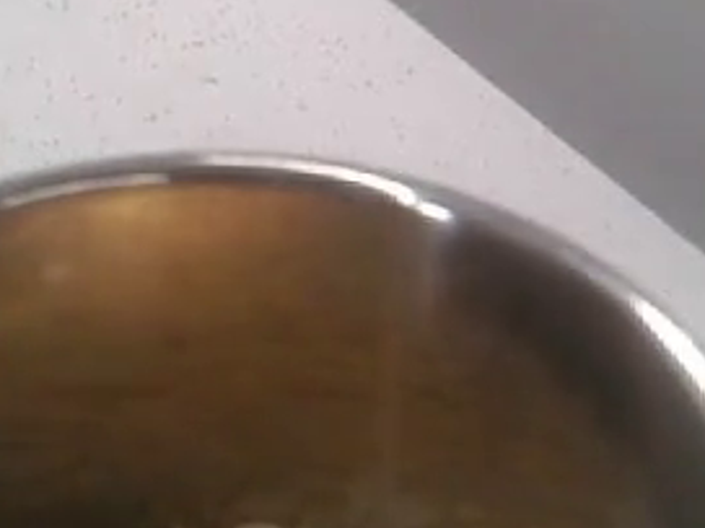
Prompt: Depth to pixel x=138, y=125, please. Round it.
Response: 50 cm.

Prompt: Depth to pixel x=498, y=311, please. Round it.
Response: 11 cm.

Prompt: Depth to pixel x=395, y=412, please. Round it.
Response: 12 cm.

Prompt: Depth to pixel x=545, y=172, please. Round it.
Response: 56 cm.

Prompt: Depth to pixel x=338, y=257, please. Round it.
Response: 11 cm.

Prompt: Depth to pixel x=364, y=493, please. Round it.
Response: 13 cm.

